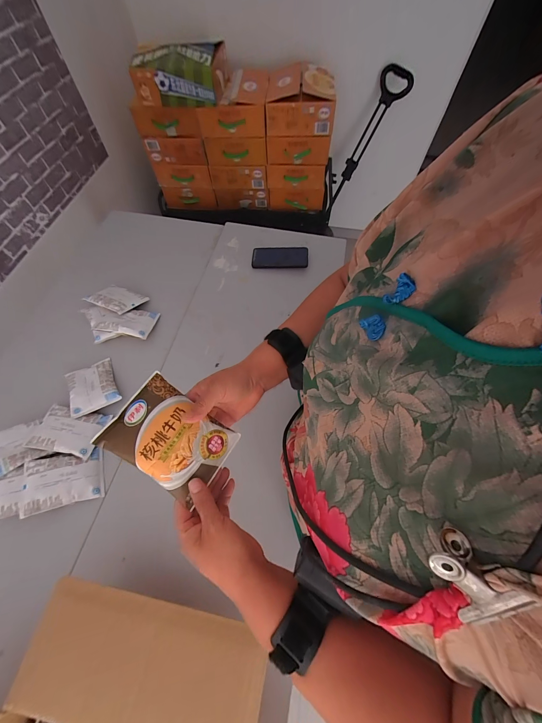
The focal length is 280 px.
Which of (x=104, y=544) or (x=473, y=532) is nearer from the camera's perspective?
(x=473, y=532)

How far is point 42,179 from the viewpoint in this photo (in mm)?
979

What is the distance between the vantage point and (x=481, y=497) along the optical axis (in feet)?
0.472

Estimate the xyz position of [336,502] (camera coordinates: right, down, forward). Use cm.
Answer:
(5.1, 10.9, 21.3)

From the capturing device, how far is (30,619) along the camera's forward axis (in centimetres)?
45.7

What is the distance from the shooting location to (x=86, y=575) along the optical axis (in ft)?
1.482

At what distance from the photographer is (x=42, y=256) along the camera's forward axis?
1006mm

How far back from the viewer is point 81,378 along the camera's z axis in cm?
62.6

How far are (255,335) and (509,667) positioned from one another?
0.641 meters

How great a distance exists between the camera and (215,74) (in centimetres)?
97.9

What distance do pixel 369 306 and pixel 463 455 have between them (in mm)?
133

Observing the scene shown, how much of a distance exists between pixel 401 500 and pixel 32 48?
61.93 inches

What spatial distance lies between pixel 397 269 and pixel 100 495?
24.67 inches

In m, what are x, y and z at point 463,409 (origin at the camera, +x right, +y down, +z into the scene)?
(0.115, 0.028, 0.164)

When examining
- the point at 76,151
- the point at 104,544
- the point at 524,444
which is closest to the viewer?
the point at 524,444

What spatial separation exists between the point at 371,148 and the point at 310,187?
0.369 metres

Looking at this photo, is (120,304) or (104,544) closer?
(104,544)

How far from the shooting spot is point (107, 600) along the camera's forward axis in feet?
1.231

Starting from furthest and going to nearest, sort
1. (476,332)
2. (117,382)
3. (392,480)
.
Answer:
(117,382), (392,480), (476,332)

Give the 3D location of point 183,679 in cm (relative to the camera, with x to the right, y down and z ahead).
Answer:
(-10.7, 38.9, 33.7)

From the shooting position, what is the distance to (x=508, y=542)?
0.132 m

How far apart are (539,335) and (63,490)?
0.690 meters

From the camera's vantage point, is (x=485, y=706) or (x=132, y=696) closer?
(x=485, y=706)
